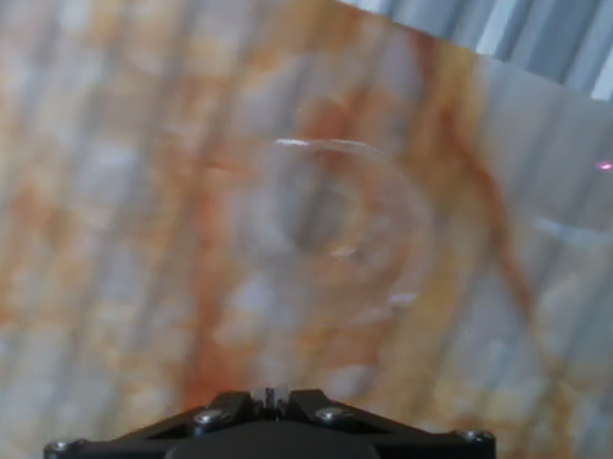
What distance is the point at [210, 168] from the camera at?
42.6 centimetres.
If you stretched a string from the point at [389, 216] straight to the point at [210, 168], how long would it be?
12.5 centimetres.
How far does the camera sit from the point at [533, 162]?
42.8 centimetres.
Depth reading at the point at [519, 20]?
41.3 centimetres.
Check: the point at [534, 218] nearer than 26 centimetres to camera?
No.
Depth reading at the point at [396, 117]?
42.1 centimetres.
Report the point-to-point distance between the point at [533, 162] and the point at [40, 390].
37.8 centimetres.
What is the Euclidean distance between the point at [534, 218] and the point at [519, 20]?
12.9 centimetres.
